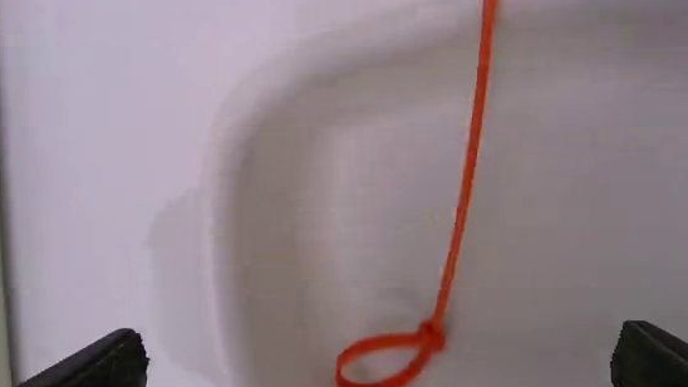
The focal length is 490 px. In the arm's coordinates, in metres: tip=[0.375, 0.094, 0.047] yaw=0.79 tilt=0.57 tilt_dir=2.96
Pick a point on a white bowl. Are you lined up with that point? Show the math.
White bowl: pixel (603, 181)
Going straight down, the gripper lands at: (463, 275)
Gap right in the picture: about 0.046 m
Gap up in the picture: about 0.032 m
Picture right, in the arm's axes = (cos(yaw), sin(yaw)) = (cos(0.79), sin(0.79)) = (0.704, 0.710)
Picture up, in the arm's axes = (-sin(yaw), cos(yaw)) = (-0.710, 0.704)
Move = gap right * picture right + gap up * picture up = 0.046 * (0.704, 0.710) + 0.032 * (-0.710, 0.704) = (0.010, 0.055) m
Target = tip + move = (0.375, 0.094) + (0.010, 0.055) = (0.385, 0.149) m
Length of the move = sqrt(0.010^2 + 0.055^2) = 0.056 m
Lined up (within 0.02 m)? 0.056 >= 0.02, so no
